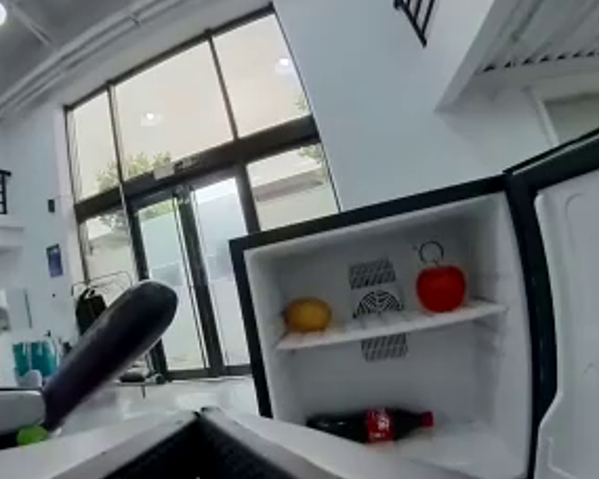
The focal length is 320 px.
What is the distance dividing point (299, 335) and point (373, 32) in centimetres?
366.7

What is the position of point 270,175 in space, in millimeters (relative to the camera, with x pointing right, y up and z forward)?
(-315, 727, 3584)

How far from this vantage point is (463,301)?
0.550 meters

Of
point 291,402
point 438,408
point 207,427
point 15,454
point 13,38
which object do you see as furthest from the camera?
point 13,38

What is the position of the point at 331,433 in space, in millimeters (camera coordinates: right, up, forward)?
(78, -373, 574)

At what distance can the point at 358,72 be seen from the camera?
322.0 cm

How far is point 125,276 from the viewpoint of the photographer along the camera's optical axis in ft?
11.965

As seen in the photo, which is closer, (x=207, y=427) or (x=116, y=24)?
(x=207, y=427)

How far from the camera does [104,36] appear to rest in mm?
3190

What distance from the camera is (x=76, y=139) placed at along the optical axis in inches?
152.07

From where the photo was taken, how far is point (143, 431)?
8.2cm

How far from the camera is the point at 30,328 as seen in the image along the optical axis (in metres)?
3.375

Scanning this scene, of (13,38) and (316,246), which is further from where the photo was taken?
(13,38)

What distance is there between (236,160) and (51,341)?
302.4cm

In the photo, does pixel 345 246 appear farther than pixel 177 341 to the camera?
No

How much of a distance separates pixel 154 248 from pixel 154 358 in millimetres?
1415

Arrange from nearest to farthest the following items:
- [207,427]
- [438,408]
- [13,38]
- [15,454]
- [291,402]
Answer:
[15,454] → [207,427] → [291,402] → [438,408] → [13,38]

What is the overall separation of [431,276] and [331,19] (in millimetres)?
3735

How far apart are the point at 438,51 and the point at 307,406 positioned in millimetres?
3049

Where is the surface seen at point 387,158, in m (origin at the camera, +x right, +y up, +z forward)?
(0.869, 0.775, 3.143)

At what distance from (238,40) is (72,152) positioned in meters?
2.894

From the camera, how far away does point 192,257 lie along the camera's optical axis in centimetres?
362.8

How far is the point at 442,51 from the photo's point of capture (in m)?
2.536
